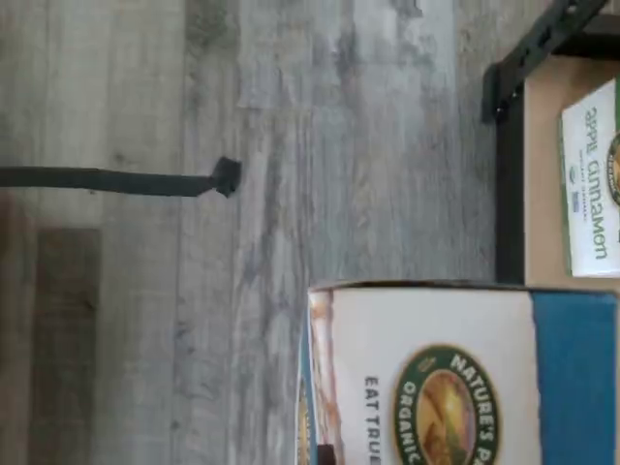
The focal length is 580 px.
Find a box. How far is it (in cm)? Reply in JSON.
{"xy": [588, 128], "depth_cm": 40.5}
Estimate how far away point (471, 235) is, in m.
0.53
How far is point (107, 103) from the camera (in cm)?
52.8
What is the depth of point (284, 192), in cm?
52.3
